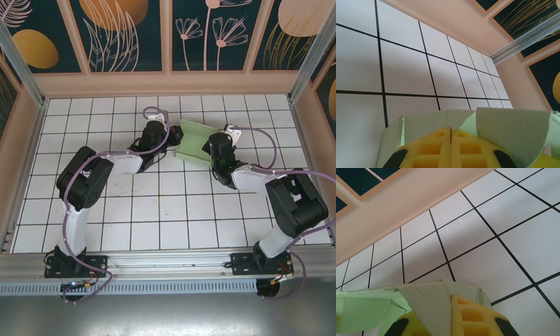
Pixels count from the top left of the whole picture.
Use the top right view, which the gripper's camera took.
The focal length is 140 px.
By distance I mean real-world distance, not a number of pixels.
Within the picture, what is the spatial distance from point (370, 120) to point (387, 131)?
24 millimetres

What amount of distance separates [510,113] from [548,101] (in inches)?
22.81

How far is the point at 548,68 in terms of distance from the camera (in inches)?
20.94

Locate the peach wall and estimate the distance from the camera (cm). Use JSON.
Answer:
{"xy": [476, 32], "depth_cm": 47.6}

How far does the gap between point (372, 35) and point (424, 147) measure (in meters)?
0.22

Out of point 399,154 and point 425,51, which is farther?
point 425,51

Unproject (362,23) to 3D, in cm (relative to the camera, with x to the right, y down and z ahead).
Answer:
(-13.4, -9.7, 21.7)

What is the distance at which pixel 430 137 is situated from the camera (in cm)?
7.7

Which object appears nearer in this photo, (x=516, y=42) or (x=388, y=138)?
(x=388, y=138)

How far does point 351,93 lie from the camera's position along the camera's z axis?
0.16 m

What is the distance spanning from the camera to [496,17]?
1.453 feet

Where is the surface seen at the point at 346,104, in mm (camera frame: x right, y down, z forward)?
(-114, 22, 155)

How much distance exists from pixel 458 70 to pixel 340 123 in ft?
0.90

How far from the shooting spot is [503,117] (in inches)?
2.61

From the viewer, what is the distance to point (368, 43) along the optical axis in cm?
20.9

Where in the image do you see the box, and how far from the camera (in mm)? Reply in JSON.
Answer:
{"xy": [511, 133], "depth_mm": 61}

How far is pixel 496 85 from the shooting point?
0.52m

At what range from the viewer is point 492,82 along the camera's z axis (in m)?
0.50

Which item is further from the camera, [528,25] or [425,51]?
[528,25]
